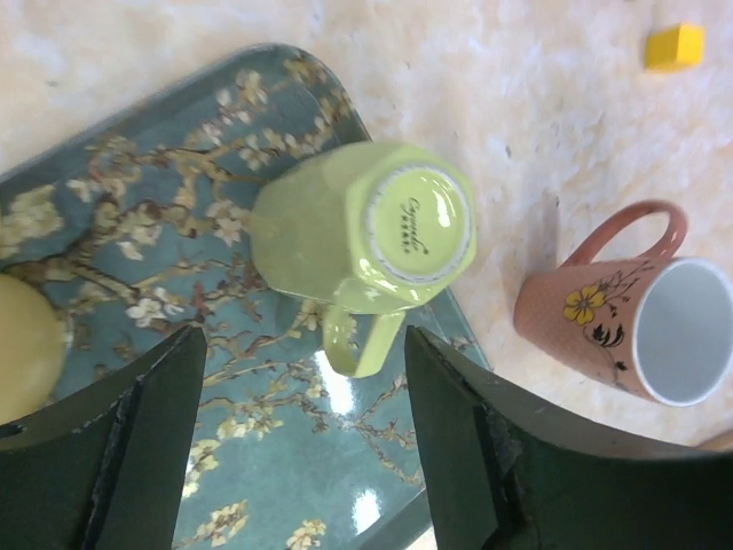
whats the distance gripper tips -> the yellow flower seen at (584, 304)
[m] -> 0.212 meters
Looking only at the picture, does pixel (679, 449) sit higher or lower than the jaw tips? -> lower
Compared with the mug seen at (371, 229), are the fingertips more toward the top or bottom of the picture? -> bottom
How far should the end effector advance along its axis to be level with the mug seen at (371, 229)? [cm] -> 5.1 centimeters
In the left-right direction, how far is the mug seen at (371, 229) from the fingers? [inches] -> right: 1.0 inches
